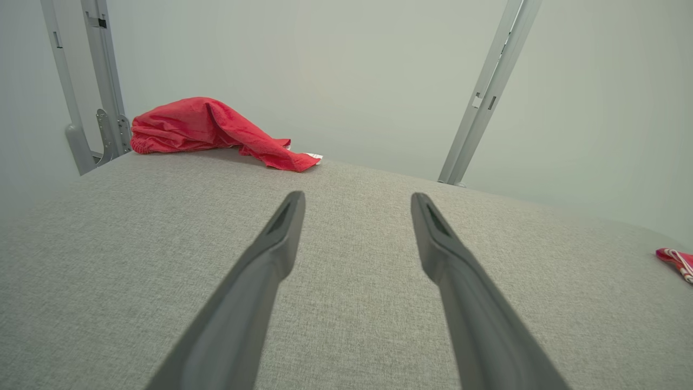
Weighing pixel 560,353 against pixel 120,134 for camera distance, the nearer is pixel 560,353.
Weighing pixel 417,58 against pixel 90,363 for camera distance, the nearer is pixel 90,363.
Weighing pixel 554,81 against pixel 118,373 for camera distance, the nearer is pixel 118,373.
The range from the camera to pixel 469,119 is 706 mm.
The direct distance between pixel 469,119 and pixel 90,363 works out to 796 mm.
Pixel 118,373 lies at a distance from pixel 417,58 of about 725 mm.
